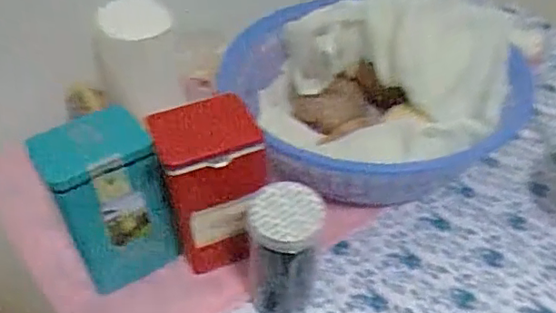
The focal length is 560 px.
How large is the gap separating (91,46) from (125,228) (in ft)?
0.820

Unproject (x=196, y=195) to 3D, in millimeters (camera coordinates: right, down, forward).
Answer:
(-66, 34, 463)

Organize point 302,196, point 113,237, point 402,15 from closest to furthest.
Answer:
1. point 302,196
2. point 113,237
3. point 402,15

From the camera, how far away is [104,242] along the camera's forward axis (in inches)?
18.64

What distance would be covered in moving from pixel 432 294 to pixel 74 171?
0.323 metres

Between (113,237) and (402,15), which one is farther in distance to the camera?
(402,15)

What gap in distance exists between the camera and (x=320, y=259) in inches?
20.68

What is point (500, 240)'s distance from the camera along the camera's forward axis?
0.542 metres

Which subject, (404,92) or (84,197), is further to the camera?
(404,92)

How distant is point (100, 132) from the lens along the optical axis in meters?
0.453

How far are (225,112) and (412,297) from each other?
0.235 m

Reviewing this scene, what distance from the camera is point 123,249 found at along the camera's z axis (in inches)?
19.13

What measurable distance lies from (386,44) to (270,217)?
27.0 cm

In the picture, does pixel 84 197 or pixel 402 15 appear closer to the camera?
pixel 84 197

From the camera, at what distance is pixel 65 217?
0.460m

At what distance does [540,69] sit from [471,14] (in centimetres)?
21.6

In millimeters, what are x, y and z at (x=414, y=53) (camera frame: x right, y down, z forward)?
(143, -104, 594)

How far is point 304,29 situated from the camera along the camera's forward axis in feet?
2.032

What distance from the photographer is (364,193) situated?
52.3 cm

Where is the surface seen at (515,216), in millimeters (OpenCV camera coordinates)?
(249, 63, 569)

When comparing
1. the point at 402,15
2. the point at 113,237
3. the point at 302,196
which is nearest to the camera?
the point at 302,196

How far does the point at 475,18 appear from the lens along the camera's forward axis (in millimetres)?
596
